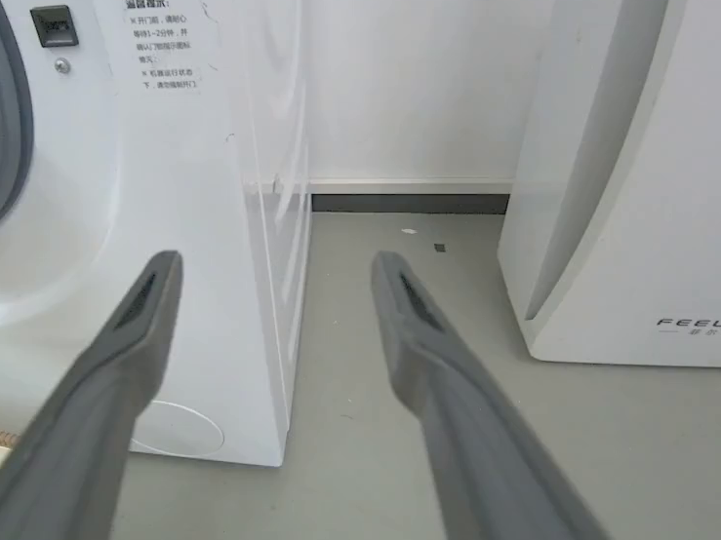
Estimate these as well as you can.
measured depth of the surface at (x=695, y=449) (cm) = 60
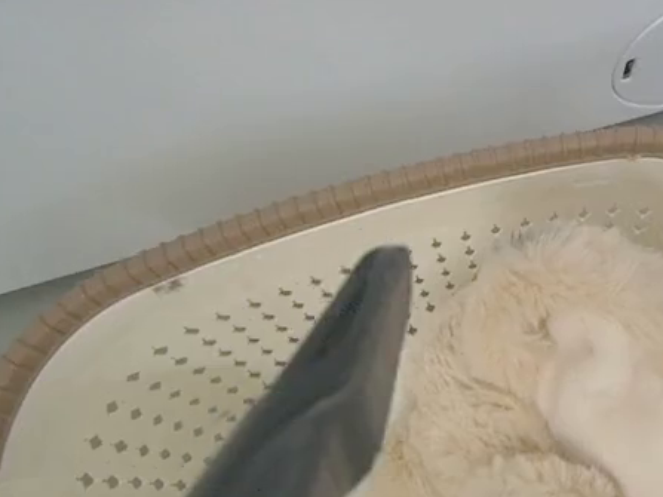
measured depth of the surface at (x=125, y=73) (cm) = 28
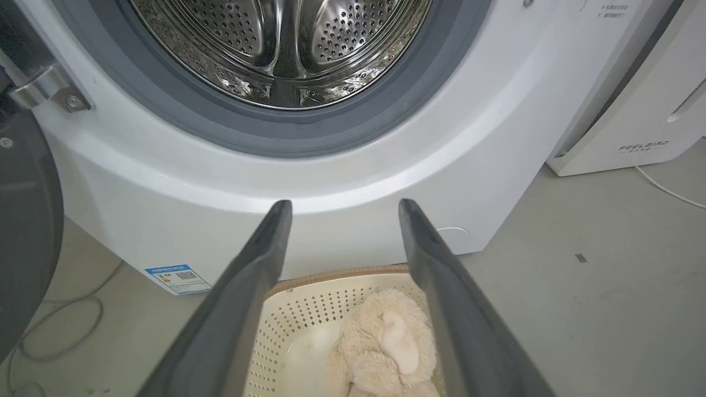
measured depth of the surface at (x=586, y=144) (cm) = 60
